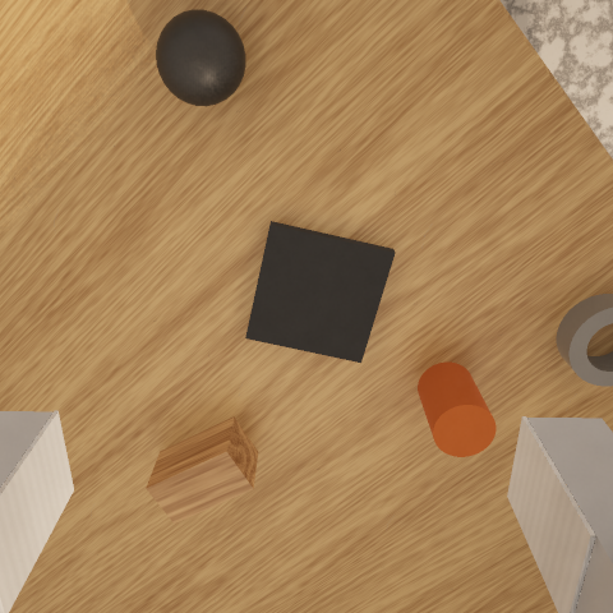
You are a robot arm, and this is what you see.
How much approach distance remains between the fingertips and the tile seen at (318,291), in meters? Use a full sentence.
The approach-axis offset between the TCP and the tile seen at (318,291) is 0.220 meters.
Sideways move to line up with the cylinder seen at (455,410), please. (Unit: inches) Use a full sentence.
Laterally, the cylinder seen at (455,410) lies away from the gripper tips by 3.4 inches right.
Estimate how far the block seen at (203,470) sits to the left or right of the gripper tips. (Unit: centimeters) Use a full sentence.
The left/right gap between the gripper fingers and the block seen at (203,470) measures 5.9 centimeters left.
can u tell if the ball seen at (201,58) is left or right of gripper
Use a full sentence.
The side of the gripper that the ball seen at (201,58) is on is the left.
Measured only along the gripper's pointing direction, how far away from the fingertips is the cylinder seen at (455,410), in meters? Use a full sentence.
Looking down the gripper's axis, the fingertips are behind the cylinder seen at (455,410) by 0.178 meters.
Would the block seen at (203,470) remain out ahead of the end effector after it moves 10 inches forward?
no
